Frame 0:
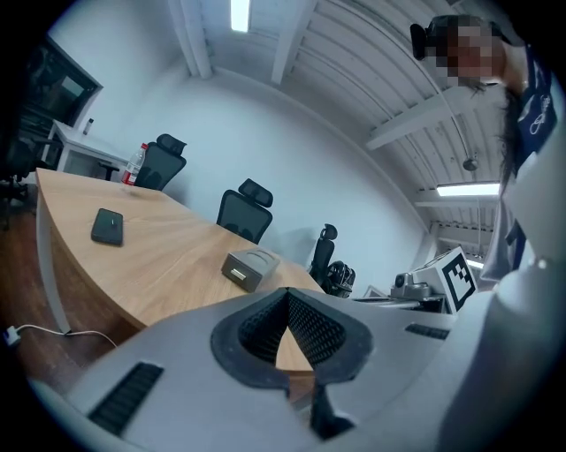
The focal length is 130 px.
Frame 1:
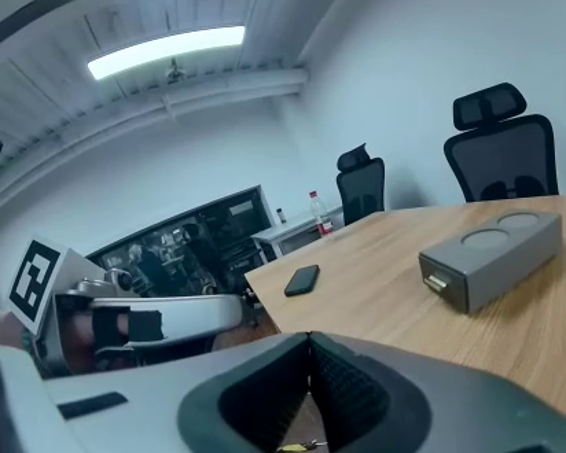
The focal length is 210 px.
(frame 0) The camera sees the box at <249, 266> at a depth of 0.35 m.
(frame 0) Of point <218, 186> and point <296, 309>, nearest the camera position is point <296, 309>.
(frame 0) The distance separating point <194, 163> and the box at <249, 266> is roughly 1.77 m.
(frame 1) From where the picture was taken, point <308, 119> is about 2.67 m away.
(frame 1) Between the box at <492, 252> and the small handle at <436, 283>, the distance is 0.09 m.
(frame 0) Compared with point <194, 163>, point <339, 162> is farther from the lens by 0.42 m.
